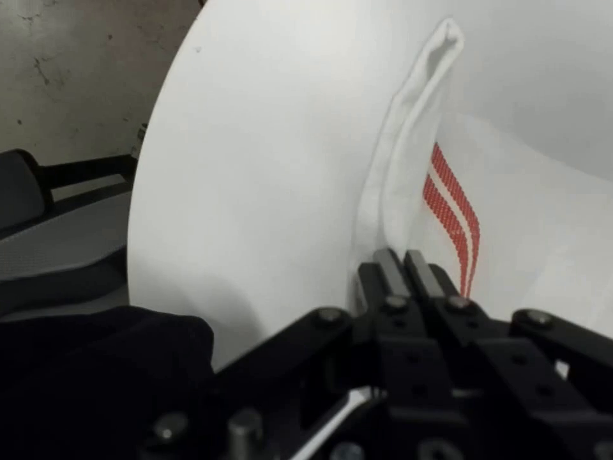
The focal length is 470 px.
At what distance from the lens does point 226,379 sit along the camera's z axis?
9.6 cm

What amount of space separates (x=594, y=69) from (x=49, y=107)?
1.35 m

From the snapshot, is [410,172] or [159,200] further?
[159,200]

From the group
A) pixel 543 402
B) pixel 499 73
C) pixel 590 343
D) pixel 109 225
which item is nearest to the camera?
pixel 543 402

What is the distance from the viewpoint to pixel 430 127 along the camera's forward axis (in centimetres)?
16.7

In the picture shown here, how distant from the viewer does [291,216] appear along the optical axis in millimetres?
446

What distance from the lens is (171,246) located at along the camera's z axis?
0.48 meters

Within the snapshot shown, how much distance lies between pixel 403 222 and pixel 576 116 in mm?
291

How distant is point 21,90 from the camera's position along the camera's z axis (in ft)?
4.32

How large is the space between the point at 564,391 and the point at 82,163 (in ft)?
2.64

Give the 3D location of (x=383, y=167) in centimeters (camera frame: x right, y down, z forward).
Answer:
(2.8, -2.2, 16.8)

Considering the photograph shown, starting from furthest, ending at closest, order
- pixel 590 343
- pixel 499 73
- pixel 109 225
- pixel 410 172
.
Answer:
1. pixel 109 225
2. pixel 499 73
3. pixel 410 172
4. pixel 590 343

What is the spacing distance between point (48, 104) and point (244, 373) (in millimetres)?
1454

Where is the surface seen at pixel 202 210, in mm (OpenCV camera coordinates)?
(-103, -19, 465)

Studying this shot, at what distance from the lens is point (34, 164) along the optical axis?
2.106 ft

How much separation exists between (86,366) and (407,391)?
0.779 ft

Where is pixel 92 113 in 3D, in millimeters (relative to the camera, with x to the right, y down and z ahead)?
(-588, -321, 1295)

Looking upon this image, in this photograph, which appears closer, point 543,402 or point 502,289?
point 543,402

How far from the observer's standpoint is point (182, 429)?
0.08 meters

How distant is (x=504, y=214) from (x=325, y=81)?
19.5 centimetres

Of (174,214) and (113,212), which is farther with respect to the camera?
(113,212)

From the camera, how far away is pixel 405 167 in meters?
0.17

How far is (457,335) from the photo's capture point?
11.6cm
